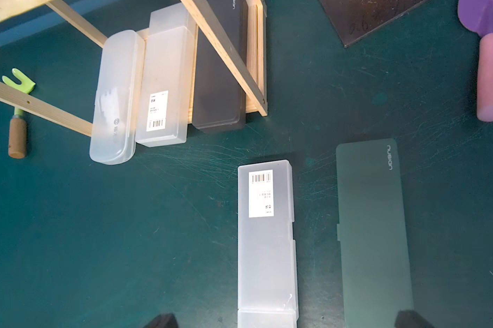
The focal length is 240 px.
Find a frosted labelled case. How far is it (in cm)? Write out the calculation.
Location: (266, 245)
Endpoints: (238, 257), (295, 257)
Span in the image = 295 - 238 = 57 px
Real span ~ 7.3 cm
Distance = focal length * real span / span in the image = 240 * 7.3 / 57 = 30.7 cm
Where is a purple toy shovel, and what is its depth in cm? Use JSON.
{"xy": [488, 16], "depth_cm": 28.3}
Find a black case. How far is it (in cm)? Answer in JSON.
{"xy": [220, 99], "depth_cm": 31.8}
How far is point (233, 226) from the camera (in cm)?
33.1
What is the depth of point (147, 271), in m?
0.354
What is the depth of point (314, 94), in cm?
33.4
